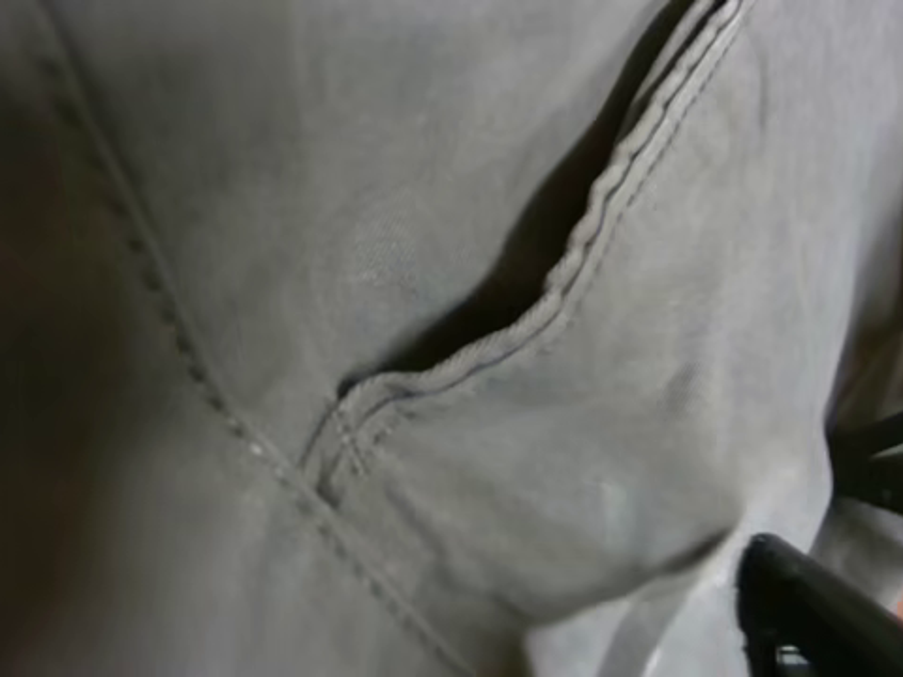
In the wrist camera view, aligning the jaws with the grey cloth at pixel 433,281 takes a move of 2 centimetres to the left and 3 centimetres up.
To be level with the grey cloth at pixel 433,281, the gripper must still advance 3 centimetres.
